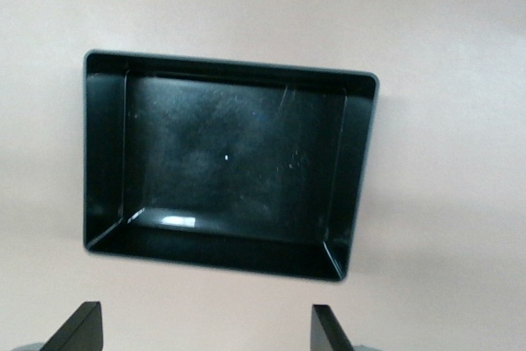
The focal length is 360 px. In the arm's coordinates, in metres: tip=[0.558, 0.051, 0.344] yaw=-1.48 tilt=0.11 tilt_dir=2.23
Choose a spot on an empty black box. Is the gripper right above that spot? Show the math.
Empty black box: pixel (107, 163)
Where the gripper would land: (246, 182)
Error right in the picture: about -0.184 m
Error up in the picture: about 0.033 m
Picture right, in the arm's axes = (cos(yaw), sin(yaw)) = (cos(-1.48), sin(-1.48)) = (0.091, -0.996)
Picture up, in the arm's axes = (-sin(yaw), cos(yaw)) = (0.996, 0.091)
Move = error right * picture right + error up * picture up = -0.184 * (0.091, -0.996) + 0.033 * (0.996, 0.091) = (0.016, 0.186) m
Target = tip + move = (0.558, 0.051) + (0.016, 0.186) = (0.574, 0.237) m
Length of the move = sqrt(0.016^2 + 0.186^2) = 0.187 m
Lined up (within 0.02 m)? 0.187 >= 0.02, so no
